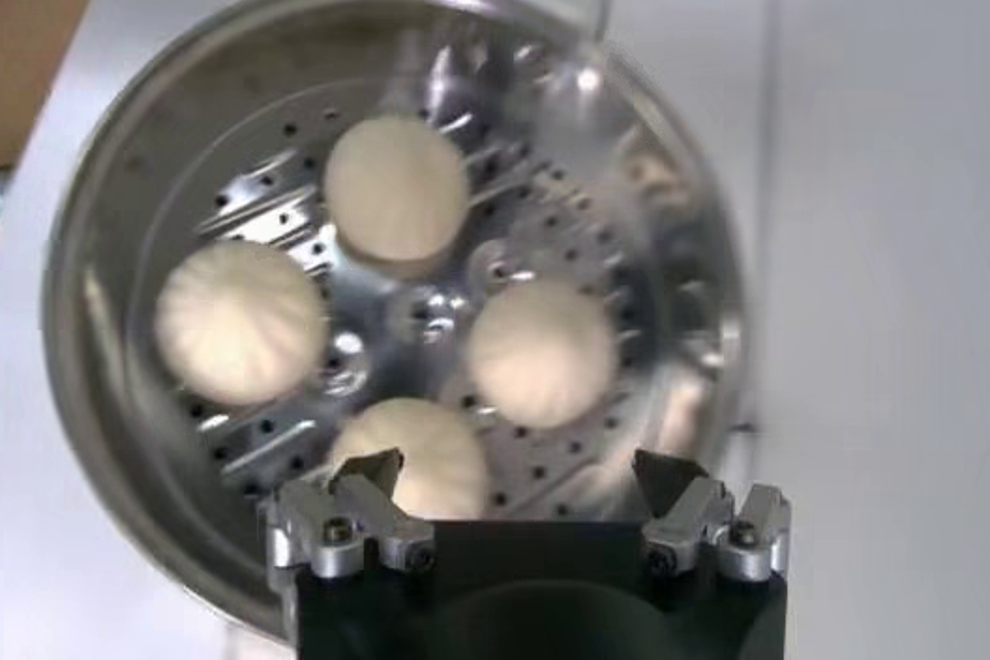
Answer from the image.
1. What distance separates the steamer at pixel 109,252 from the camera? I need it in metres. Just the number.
0.266
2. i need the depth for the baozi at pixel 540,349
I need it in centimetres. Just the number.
29.1
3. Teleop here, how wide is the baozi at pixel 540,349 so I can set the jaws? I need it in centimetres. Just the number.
7.3
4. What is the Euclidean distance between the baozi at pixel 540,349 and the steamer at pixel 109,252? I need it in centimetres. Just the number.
19.7
